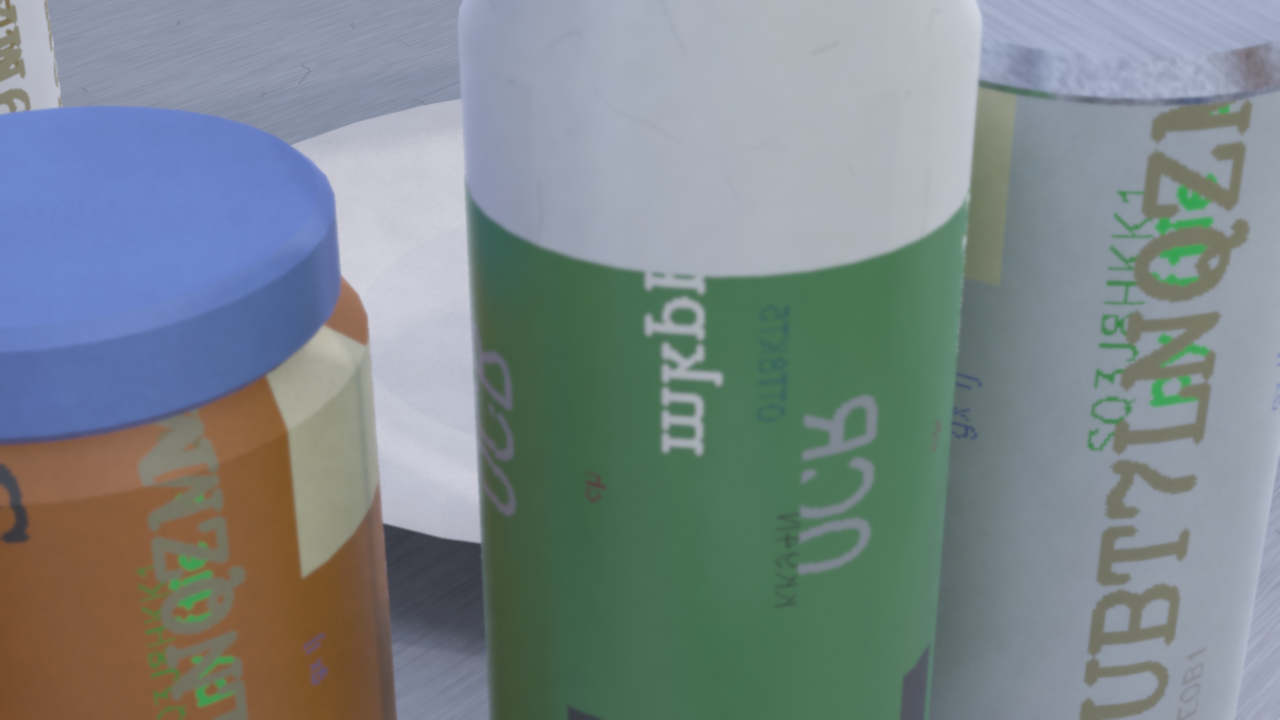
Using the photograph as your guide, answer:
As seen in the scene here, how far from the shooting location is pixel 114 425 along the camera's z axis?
0.238 meters

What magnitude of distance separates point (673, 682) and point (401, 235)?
0.850ft

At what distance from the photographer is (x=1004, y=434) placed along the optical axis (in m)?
0.284

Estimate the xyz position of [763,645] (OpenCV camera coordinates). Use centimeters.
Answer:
(1.5, 3.4, 24.5)

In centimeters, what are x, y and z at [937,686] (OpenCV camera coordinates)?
(4.4, 4.8, 30.8)

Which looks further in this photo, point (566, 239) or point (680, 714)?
point (680, 714)

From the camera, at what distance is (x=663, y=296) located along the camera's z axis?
223mm

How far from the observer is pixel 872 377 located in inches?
9.18

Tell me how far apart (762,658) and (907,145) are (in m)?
0.064

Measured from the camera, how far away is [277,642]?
261 mm

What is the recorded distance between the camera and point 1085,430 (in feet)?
0.920

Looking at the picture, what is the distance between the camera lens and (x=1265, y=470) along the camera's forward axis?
0.981ft

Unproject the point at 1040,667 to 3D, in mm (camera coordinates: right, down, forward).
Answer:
(58, 44, 299)

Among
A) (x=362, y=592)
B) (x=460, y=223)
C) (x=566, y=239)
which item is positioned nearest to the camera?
(x=566, y=239)

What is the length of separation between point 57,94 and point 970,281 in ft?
0.749

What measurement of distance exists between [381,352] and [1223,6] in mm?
217

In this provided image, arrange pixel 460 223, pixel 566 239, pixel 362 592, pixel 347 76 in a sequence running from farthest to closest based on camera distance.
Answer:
1. pixel 347 76
2. pixel 460 223
3. pixel 362 592
4. pixel 566 239

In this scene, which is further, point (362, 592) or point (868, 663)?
point (362, 592)

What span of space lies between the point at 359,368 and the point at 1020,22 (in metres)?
0.097

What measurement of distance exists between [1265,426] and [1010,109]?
0.065 m

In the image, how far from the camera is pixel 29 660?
24.7 centimetres

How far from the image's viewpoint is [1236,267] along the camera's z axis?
27.3 cm

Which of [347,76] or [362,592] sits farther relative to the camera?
[347,76]
